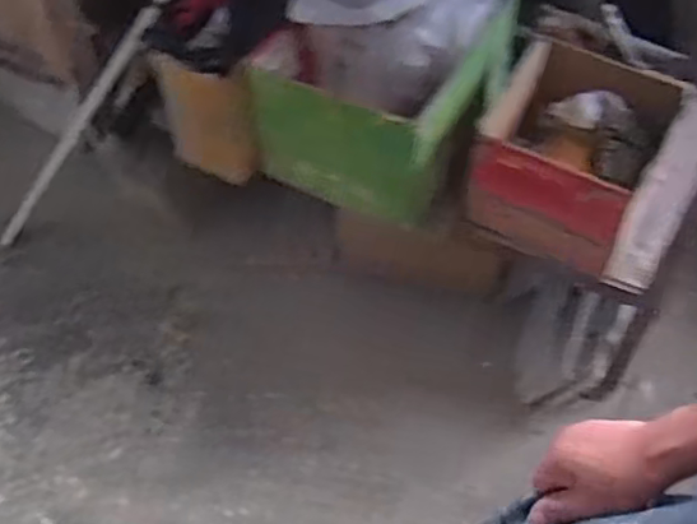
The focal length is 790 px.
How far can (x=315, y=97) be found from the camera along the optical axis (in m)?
1.22

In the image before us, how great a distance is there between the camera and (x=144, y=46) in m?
1.40

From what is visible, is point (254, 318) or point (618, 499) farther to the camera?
point (254, 318)

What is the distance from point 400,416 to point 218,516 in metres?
0.40

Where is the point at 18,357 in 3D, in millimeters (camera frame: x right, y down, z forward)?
(-714, 206, 1706)

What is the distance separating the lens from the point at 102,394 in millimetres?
1603

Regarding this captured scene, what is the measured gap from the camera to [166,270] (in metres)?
1.80

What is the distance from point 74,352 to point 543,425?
3.249ft

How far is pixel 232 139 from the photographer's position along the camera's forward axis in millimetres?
1383

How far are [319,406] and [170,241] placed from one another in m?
0.53

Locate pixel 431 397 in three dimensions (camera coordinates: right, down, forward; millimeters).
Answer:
(169, 276, 1621)

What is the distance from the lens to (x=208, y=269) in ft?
5.92

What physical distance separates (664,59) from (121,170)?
3.823 ft

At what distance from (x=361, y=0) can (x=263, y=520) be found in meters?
0.94

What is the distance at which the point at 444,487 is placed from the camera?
57.86 inches

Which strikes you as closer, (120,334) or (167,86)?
(167,86)

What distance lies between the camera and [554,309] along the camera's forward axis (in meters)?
1.65

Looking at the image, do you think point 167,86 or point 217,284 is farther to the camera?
point 217,284

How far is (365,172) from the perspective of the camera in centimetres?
130.9

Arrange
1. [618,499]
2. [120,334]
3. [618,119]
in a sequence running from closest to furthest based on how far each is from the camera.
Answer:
[618,499]
[618,119]
[120,334]

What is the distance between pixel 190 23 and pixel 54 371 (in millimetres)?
778

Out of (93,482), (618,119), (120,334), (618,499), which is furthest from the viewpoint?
(120,334)

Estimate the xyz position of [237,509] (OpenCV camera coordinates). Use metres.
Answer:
(-0.204, 0.454, 1.462)
